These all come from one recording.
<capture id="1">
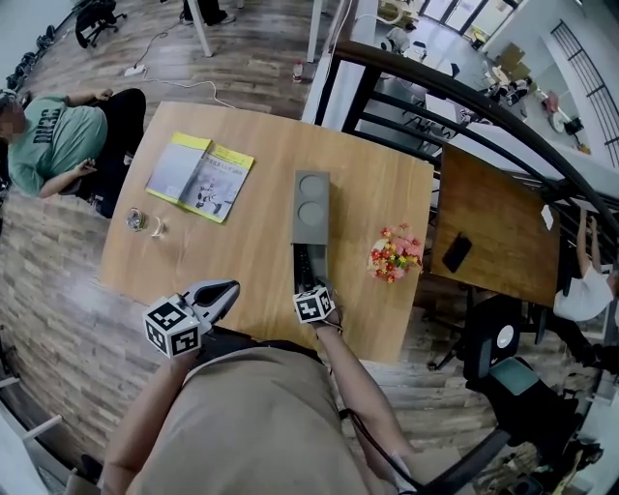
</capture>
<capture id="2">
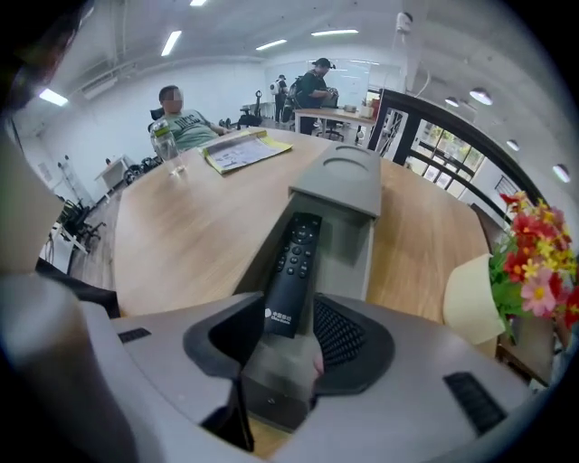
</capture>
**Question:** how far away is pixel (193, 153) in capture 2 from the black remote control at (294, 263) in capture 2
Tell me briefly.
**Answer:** Around 682 millimeters, point to point.

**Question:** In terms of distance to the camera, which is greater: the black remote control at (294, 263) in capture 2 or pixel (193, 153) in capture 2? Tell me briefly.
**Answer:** Pixel (193, 153) in capture 2 lies farther out.

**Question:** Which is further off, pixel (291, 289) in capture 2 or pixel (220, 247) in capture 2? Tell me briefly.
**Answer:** Pixel (220, 247) in capture 2 is deeper.

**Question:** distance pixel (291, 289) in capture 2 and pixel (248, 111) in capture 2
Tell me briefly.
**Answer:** I'd say 4096 millimeters.

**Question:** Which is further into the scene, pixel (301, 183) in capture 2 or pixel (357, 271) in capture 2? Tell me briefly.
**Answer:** That would be pixel (301, 183) in capture 2.

